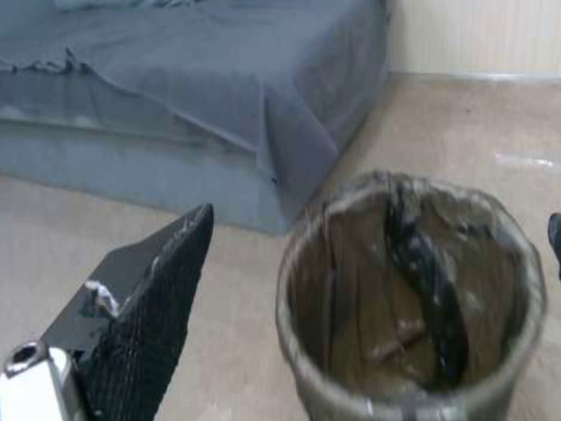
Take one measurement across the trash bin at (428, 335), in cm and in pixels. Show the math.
True span ≈ 21.2 cm
Edge pixels: (276, 307), (529, 354)
Span in pixels = √((529 − 276)² + (354 − 307)²) = 257 px
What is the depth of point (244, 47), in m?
0.796
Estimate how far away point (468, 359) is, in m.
0.487
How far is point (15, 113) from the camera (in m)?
1.028
